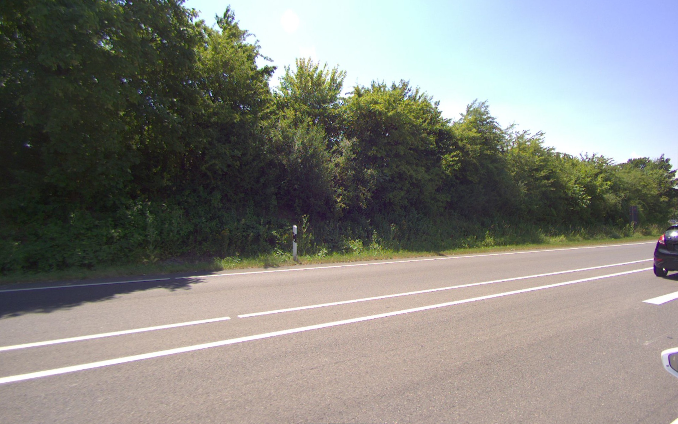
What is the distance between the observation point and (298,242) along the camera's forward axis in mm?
12678

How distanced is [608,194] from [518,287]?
34402 mm

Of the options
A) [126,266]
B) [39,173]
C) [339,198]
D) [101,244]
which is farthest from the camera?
[339,198]

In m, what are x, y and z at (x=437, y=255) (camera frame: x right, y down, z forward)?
(3.41, 1.39, 12.32)

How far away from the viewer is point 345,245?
13247 mm

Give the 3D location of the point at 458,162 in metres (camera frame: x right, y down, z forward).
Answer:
(7.03, -3.03, 20.94)

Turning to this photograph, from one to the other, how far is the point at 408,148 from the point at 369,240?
19.6 ft

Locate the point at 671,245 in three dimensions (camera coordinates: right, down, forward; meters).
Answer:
(7.74, 0.69, 8.16)

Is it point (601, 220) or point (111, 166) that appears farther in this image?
point (601, 220)

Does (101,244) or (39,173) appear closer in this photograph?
(101,244)

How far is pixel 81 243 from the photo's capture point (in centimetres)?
934

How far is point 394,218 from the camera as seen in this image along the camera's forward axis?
17115 millimetres

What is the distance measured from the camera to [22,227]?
31.5 feet

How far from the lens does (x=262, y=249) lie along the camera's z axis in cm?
1205

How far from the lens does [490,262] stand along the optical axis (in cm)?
1084

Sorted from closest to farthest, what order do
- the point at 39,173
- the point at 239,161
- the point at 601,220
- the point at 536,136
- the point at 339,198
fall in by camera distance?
the point at 39,173 < the point at 239,161 < the point at 339,198 < the point at 536,136 < the point at 601,220

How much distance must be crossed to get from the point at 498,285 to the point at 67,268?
9.65 meters

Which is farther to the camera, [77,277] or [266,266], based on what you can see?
[266,266]

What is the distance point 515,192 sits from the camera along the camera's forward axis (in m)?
24.5

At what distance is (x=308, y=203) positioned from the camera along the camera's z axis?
1516 centimetres

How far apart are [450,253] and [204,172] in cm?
994

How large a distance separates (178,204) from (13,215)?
443 centimetres

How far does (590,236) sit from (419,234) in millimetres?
15543
